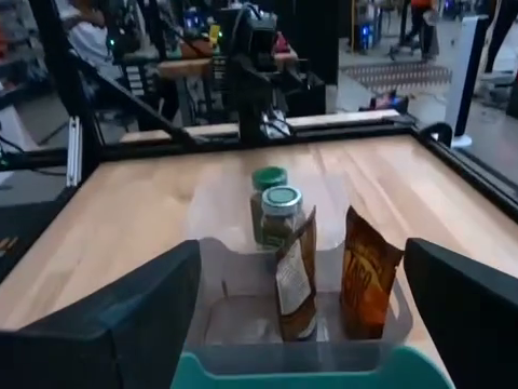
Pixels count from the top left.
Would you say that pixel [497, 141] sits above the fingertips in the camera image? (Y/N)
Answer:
Y.
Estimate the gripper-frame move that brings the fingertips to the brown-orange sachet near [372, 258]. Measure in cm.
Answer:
7.6 cm right, 10.4 cm down, 17.2 cm forward.
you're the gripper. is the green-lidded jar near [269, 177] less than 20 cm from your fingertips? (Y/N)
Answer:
N.
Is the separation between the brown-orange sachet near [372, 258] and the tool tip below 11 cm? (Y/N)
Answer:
N.
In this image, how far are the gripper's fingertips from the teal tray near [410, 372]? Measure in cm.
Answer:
About 20.4 cm.
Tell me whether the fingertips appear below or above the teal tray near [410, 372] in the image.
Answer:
Above.
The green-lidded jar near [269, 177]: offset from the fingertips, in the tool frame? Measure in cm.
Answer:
1.6 cm left, 7.5 cm down, 31.2 cm forward.
